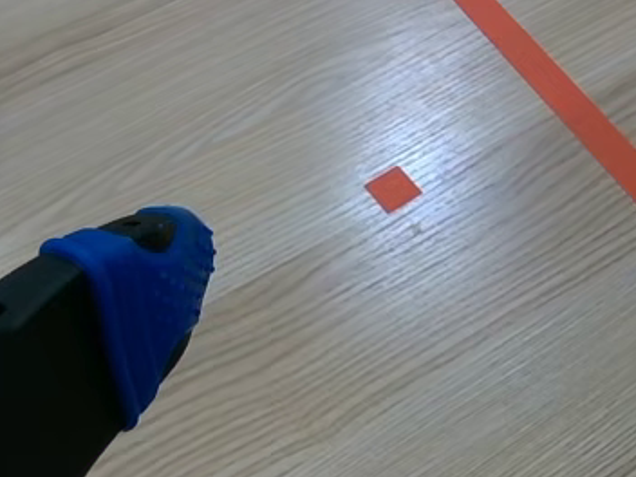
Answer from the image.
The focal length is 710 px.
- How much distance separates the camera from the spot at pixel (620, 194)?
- 320 millimeters.
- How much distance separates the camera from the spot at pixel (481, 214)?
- 324 millimeters.
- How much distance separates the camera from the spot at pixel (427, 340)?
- 303 millimeters.
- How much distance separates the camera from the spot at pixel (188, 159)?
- 357 millimeters.
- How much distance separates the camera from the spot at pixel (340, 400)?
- 298 millimeters.
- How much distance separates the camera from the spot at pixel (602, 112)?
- 339 millimeters.
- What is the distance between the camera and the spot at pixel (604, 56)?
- 353 millimeters.
